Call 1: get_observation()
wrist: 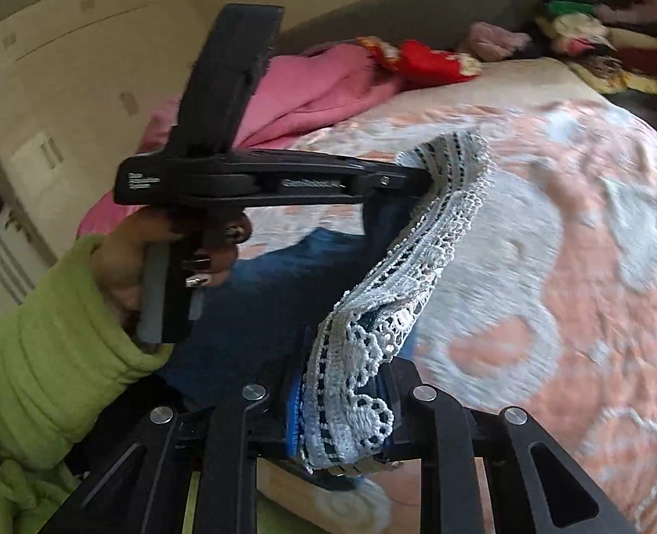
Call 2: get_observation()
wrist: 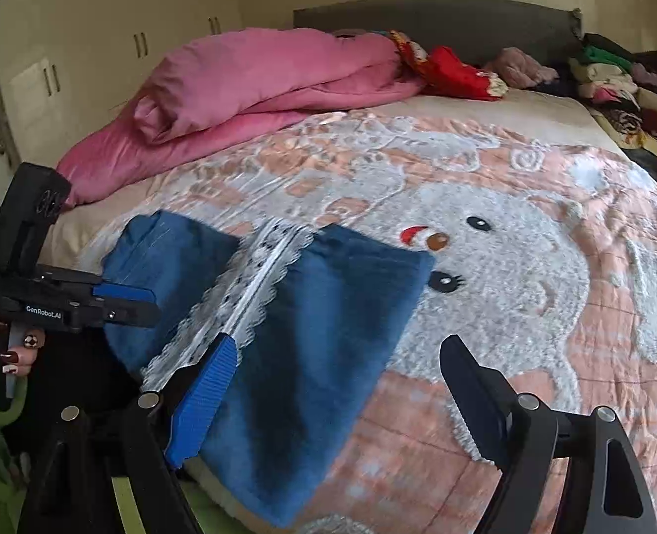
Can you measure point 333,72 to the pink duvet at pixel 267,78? about 10.2 in
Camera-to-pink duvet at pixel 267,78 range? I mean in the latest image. about 22.9 in
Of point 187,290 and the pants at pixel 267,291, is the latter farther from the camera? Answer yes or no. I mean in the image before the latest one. yes
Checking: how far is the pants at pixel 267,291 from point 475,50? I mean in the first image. about 67.0 in
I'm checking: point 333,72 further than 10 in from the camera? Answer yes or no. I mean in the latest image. yes
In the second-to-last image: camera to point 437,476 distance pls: about 2.0 in
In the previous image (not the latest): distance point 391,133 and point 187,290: about 22.3 in
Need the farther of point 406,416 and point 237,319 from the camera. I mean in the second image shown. point 237,319
